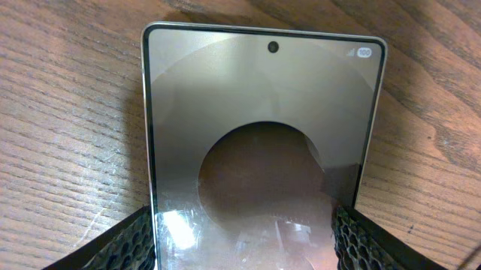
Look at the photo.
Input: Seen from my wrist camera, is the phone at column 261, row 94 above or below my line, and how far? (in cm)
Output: up: 4.7cm
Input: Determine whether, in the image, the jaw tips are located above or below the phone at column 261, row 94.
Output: below
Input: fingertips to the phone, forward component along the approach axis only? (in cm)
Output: approximately 1.3cm
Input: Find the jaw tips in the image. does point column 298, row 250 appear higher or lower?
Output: lower
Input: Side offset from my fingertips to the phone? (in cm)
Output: right: 0.8cm
